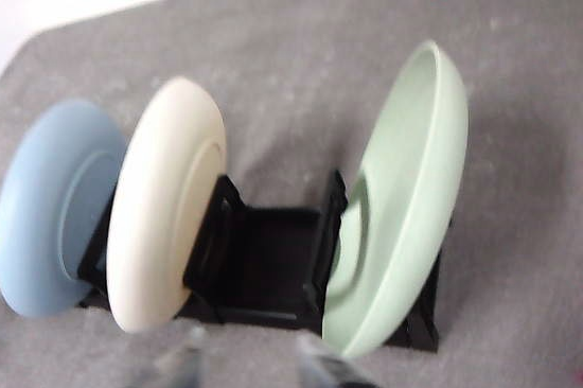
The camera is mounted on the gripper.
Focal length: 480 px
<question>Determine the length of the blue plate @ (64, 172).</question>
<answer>roughly 17.8cm</answer>
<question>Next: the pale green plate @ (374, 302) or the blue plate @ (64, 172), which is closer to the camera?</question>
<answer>the pale green plate</answer>
